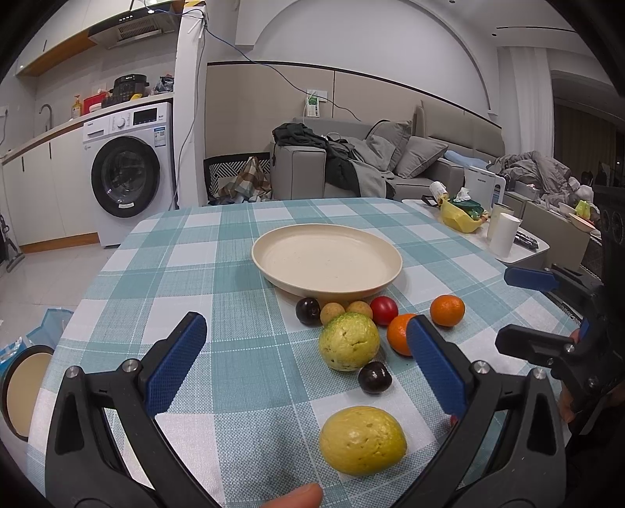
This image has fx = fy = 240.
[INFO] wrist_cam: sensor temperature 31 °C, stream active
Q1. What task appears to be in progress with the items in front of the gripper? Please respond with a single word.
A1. Sorting

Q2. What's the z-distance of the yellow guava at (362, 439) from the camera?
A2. 4.4 in

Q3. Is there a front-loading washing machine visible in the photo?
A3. Yes, a front-loading washing machine is visible on the left.

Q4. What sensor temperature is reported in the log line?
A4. 31 °C

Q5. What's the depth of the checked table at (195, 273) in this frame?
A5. 14.2 in

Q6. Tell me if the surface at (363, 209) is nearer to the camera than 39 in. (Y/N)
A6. Y

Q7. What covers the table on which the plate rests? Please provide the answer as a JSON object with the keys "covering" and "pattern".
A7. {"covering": "tablecloth", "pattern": "checked"}

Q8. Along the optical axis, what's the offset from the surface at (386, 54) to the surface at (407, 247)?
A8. -72.2 in

